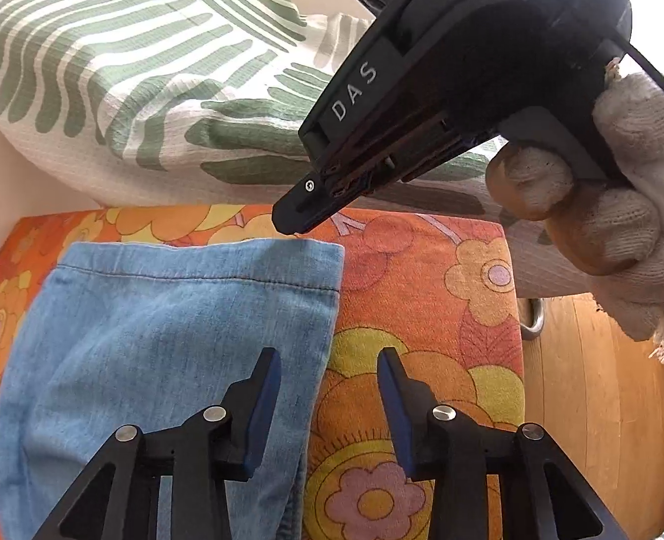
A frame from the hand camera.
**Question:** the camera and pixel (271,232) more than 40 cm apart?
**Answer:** No

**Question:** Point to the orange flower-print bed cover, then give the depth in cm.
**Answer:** (414,285), 17 cm

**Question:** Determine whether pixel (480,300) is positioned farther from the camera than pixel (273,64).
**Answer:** No

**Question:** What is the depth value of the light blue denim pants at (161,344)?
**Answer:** 13 cm

